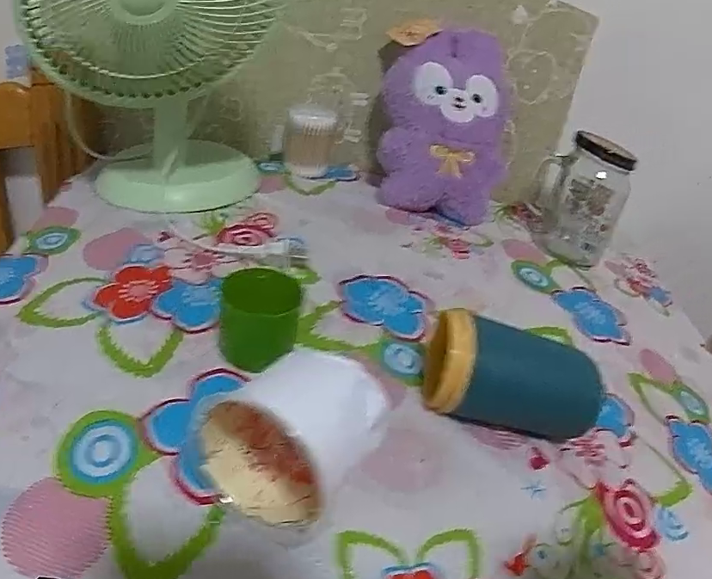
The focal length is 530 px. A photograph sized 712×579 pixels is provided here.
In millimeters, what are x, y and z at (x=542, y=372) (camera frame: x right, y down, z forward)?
(111, 44, 299)

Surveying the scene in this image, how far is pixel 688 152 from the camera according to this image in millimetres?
633

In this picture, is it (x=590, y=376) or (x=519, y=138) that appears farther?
(x=519, y=138)

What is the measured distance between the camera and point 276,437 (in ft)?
0.85

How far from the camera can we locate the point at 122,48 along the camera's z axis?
0.36 meters

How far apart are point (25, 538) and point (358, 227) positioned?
39.8 cm

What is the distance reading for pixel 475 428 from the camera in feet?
1.04

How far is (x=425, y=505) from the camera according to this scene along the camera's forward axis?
26.0cm

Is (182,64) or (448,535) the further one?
(182,64)

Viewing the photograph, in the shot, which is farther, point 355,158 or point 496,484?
point 355,158

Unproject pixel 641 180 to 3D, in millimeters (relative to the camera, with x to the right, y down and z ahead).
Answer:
(398, -177, 661)

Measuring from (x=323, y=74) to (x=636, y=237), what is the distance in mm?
485

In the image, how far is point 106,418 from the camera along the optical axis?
0.27 meters

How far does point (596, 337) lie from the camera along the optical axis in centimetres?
44.9

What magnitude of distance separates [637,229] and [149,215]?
64.4cm

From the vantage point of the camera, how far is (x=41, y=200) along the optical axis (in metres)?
0.61

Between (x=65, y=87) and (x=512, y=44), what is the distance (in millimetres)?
474

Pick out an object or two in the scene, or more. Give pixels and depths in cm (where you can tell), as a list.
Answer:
- white cup (289,439)
- teal bottle (517,383): 29.4 cm
- green fan (156,39): 35.7 cm
- green cup (260,318): 29.7 cm
